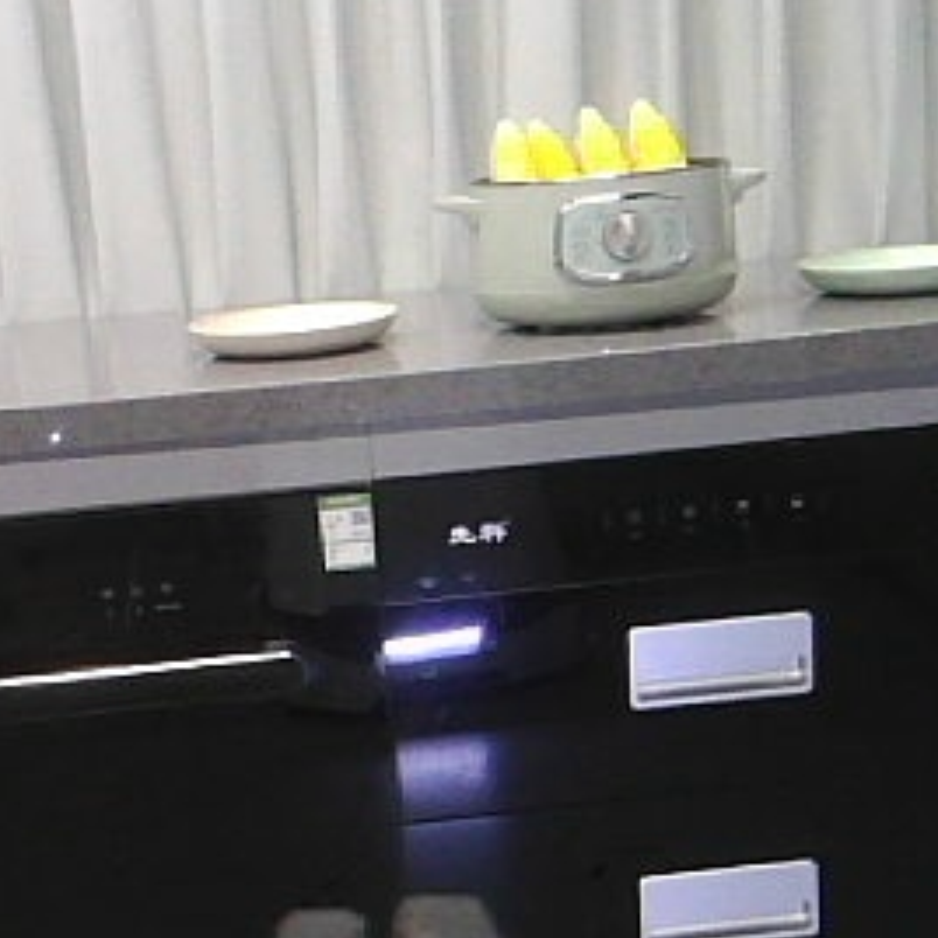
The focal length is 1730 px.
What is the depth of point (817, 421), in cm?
145.1
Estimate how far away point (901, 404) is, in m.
1.455
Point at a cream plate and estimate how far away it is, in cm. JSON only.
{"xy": [316, 327], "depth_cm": 160.5}
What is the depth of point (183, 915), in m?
1.518
